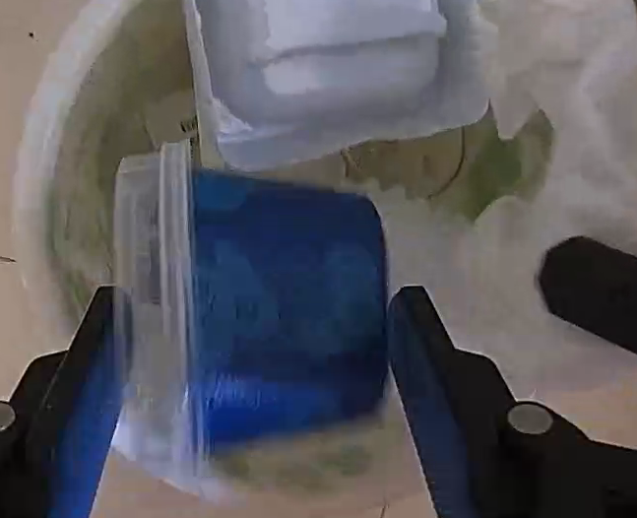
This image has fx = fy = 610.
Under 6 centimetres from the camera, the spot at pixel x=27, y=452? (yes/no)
No
